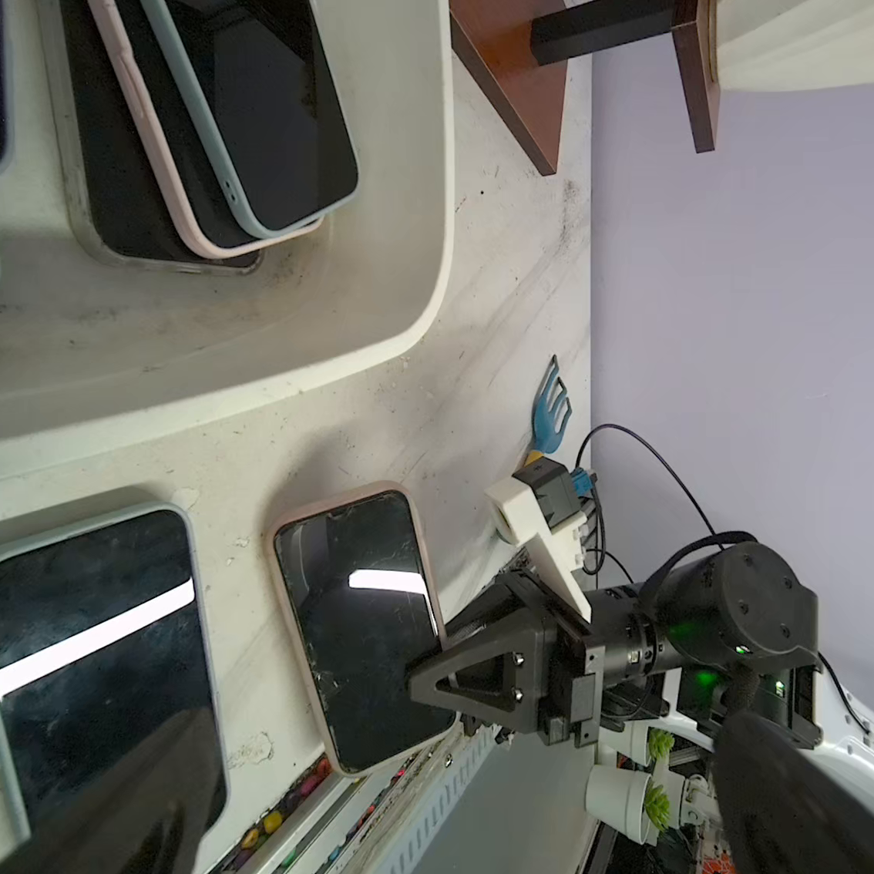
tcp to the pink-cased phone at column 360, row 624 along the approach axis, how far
0.148 m
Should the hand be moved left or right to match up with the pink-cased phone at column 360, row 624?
Left
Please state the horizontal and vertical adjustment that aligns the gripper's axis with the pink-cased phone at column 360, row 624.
0.061 m left, 0.118 m down
